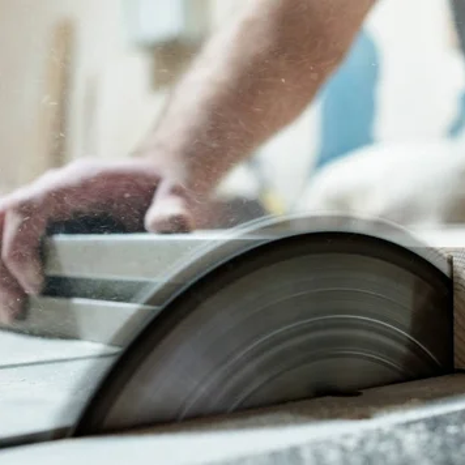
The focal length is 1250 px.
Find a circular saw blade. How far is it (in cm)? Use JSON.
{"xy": [282, 331], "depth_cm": 78.0}
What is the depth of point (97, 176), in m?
0.907
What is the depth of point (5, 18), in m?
0.887
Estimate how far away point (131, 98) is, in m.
0.986
